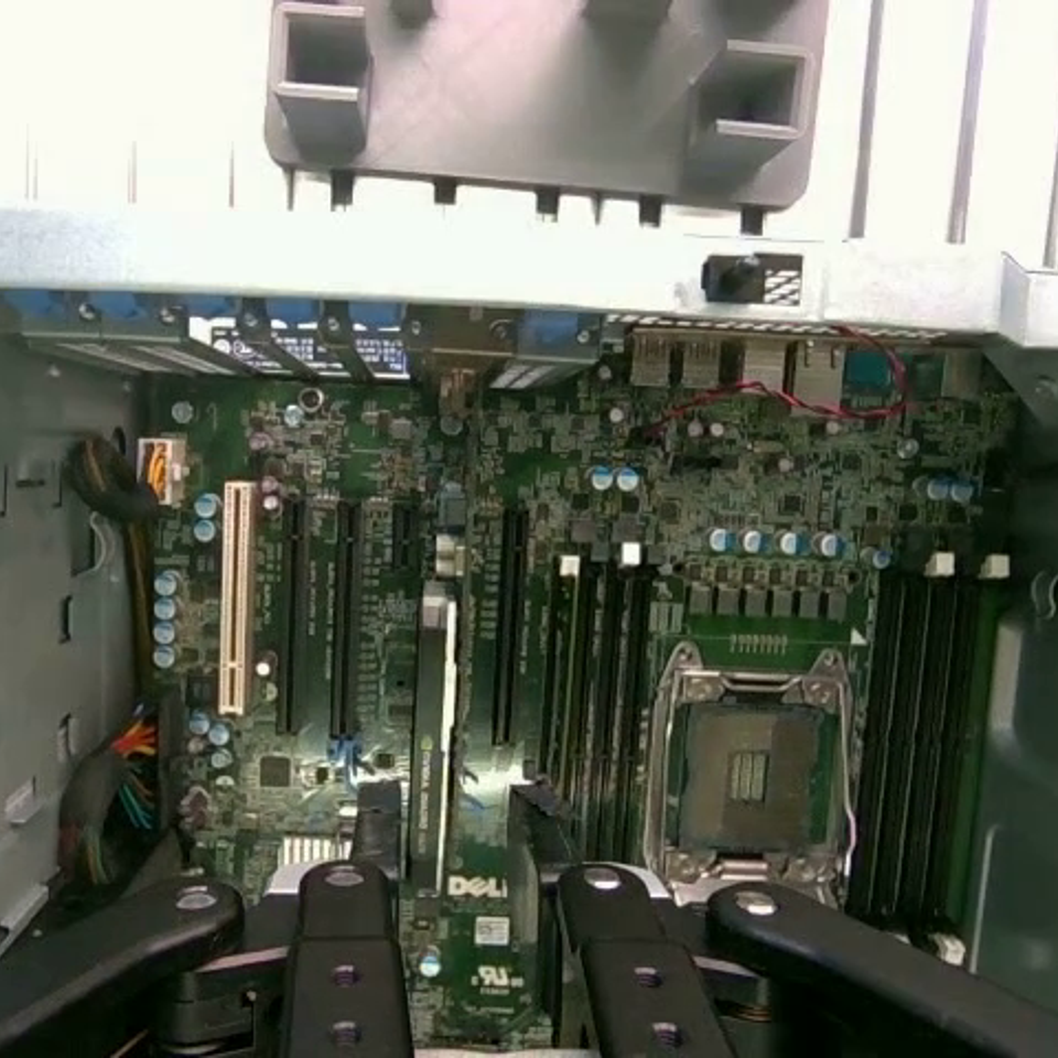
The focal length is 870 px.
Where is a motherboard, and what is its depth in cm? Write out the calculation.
Pixel: (591, 585)
Edges: (177, 703), (873, 679)
Size in the image = √((873 − 177)² + (703 − 679)²) = 696 px
Actual size ≈ 26.6 cm
Distance = focal length × actual size / size in the image = 870 × 26.6 / 696 = 33.2 cm
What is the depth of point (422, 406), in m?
0.322
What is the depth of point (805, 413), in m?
0.291
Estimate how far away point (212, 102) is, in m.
0.329
